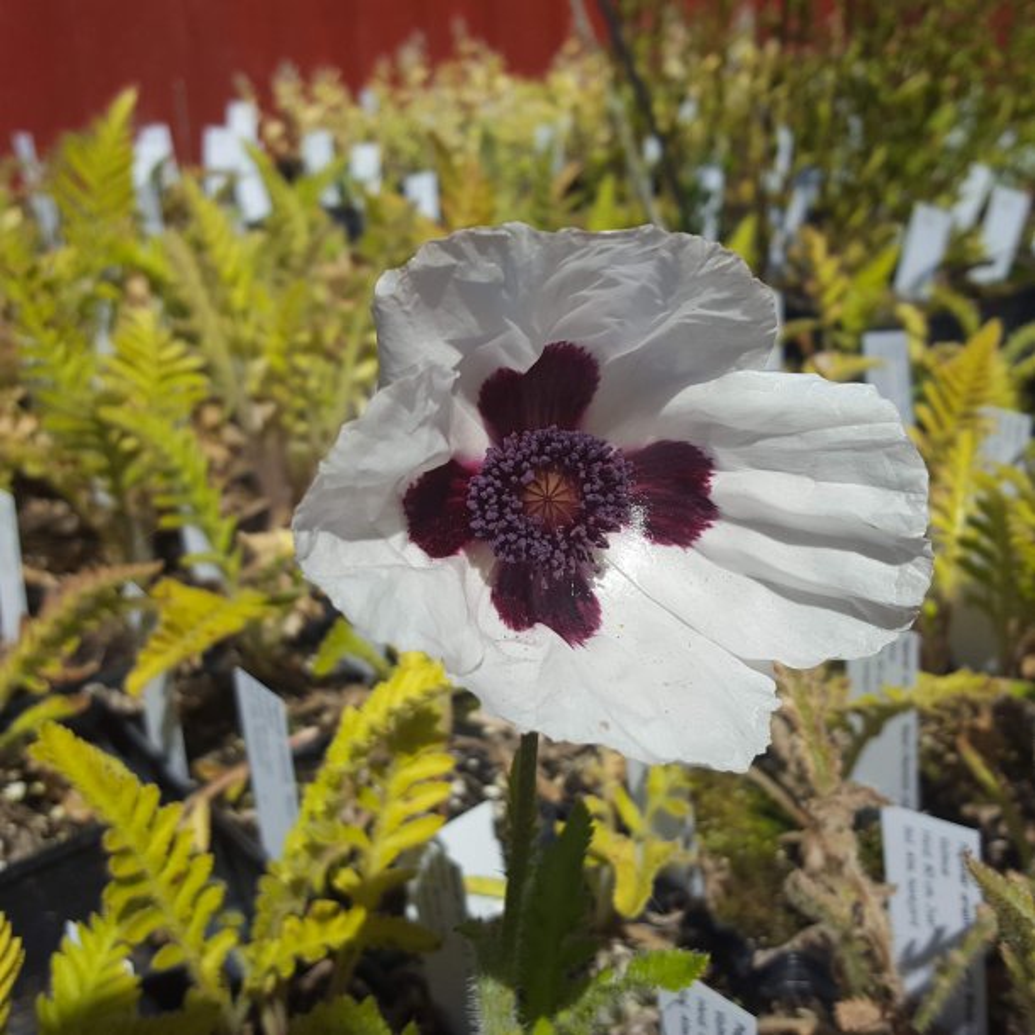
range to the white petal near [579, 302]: 12 inches
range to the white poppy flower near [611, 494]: 13 inches
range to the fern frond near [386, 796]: 15 inches
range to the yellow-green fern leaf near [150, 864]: 14 inches
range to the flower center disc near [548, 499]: 13 inches
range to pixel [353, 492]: 11 inches
